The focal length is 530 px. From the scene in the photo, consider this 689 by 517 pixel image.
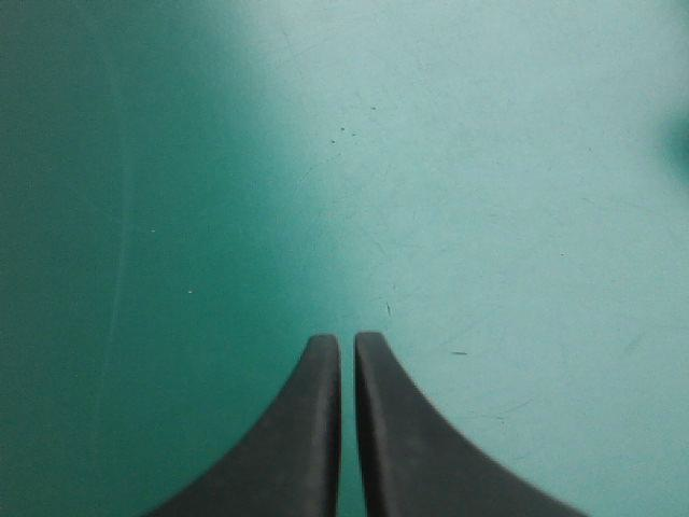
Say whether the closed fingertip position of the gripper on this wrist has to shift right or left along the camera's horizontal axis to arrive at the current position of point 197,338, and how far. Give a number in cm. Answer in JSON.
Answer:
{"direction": "left", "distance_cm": 9.6}

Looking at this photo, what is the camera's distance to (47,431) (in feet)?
1.122

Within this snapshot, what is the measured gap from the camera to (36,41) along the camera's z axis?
0.502 meters

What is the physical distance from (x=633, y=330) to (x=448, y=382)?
11.2 centimetres

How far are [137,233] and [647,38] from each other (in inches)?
16.06

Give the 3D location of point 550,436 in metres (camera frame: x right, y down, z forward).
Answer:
(0.116, 0.114, 0.298)

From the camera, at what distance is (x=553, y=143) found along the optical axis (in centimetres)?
37.7

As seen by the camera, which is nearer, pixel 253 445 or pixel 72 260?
pixel 253 445

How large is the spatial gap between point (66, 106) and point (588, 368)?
17.64 inches

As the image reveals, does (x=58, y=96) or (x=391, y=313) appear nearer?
(x=391, y=313)

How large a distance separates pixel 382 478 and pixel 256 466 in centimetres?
1.6

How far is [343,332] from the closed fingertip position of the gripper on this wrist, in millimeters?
223

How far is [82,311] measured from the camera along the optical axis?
0.374 m

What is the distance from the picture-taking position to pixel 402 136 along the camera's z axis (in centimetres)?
39.8

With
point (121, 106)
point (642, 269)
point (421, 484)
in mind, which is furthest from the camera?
point (121, 106)

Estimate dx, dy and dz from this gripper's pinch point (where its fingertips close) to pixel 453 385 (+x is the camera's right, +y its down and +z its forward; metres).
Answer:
(0.065, 0.059, 0.197)

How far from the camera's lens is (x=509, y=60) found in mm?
414

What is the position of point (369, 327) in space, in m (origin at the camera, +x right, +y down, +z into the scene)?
(0.019, 0.061, 0.339)

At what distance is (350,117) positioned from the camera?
1.354 ft

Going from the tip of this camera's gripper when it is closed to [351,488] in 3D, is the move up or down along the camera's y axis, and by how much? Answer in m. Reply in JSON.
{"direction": "down", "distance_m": 0.114}

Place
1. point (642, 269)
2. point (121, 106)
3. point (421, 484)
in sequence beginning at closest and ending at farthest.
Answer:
point (421, 484) → point (642, 269) → point (121, 106)

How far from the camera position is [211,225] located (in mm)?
389

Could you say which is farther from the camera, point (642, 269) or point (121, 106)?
point (121, 106)

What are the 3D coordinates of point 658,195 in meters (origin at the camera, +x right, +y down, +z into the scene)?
(0.206, -0.024, 0.349)

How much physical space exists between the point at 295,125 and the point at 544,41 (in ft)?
0.668

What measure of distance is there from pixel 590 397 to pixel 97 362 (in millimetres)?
307

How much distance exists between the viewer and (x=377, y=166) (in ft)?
1.281
